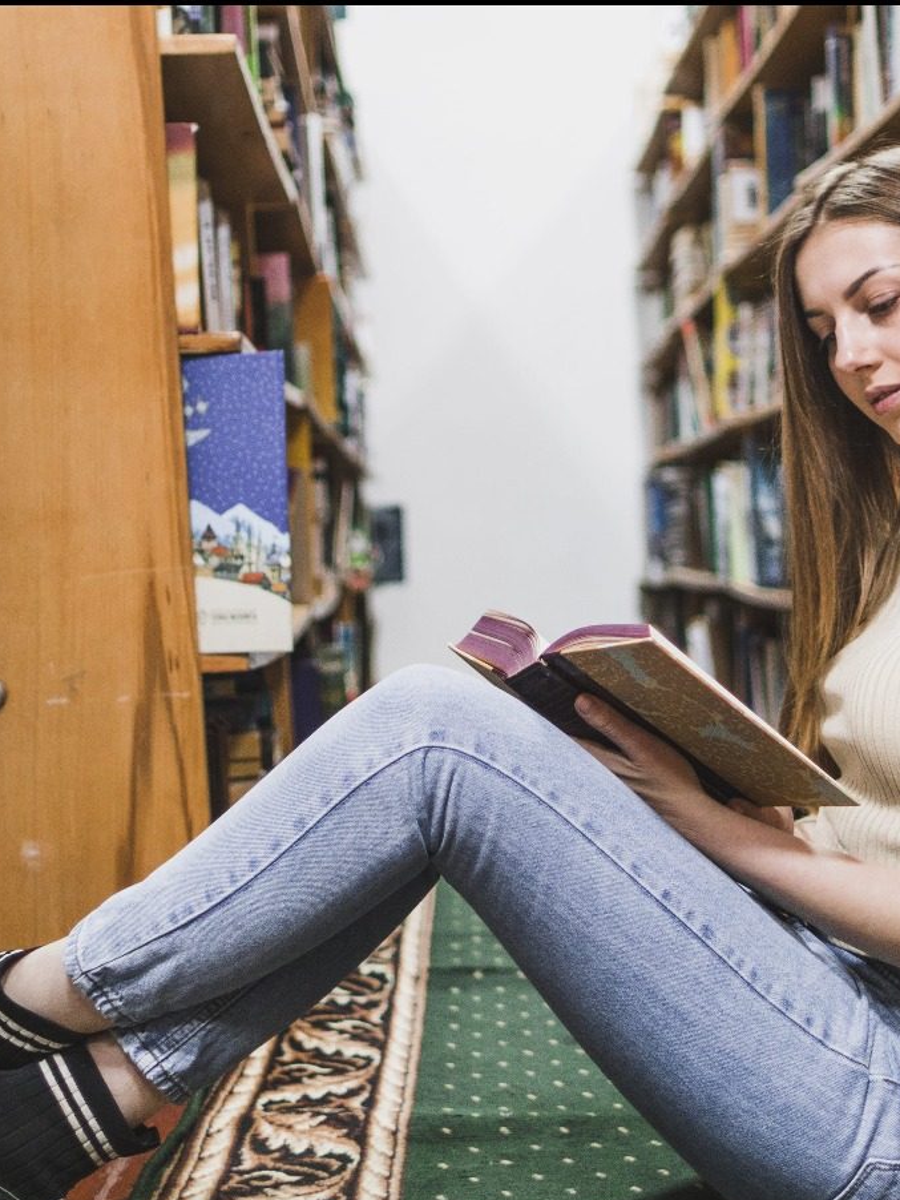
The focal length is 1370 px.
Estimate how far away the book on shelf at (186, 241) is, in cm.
155.5
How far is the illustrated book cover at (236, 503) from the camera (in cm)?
153.7
